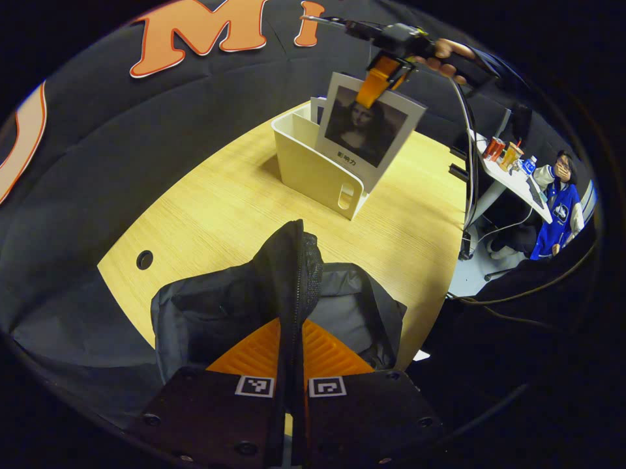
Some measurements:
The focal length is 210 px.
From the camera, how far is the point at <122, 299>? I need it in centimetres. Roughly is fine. approx. 34 centimetres
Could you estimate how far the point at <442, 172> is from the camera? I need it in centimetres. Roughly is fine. approx. 64 centimetres
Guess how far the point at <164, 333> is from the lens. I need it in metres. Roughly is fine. approx. 0.26 metres
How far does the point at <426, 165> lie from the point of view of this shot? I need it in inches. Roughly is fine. approx. 25 inches
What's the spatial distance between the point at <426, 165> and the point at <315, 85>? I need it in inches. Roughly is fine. approx. 22 inches
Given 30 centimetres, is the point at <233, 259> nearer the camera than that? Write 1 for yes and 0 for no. 0
